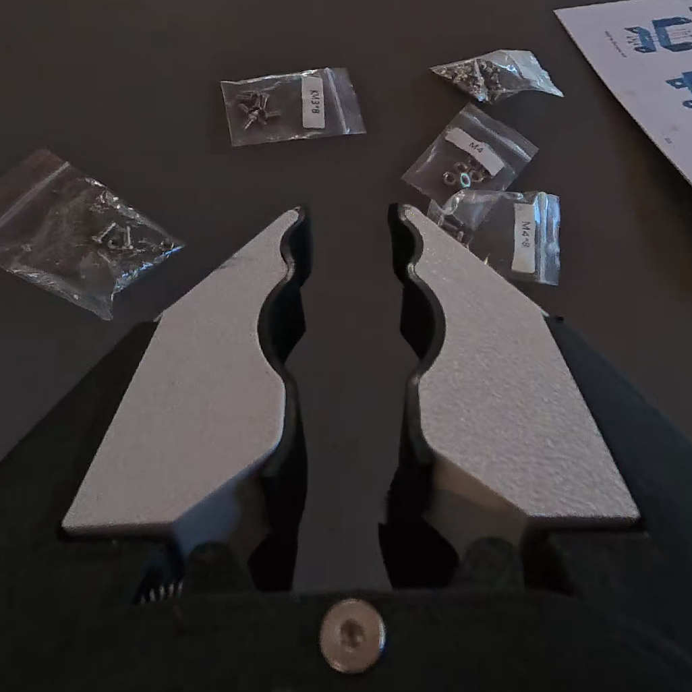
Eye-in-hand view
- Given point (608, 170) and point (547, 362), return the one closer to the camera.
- point (547, 362)
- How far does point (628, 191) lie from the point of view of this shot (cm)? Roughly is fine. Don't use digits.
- twenty-five centimetres
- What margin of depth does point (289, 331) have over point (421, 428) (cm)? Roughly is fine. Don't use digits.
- three centimetres
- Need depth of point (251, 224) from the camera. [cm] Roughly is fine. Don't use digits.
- twenty-two centimetres
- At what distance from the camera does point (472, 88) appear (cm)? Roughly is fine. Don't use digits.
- twenty-five centimetres
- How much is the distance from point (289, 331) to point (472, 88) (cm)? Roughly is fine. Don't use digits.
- twenty centimetres
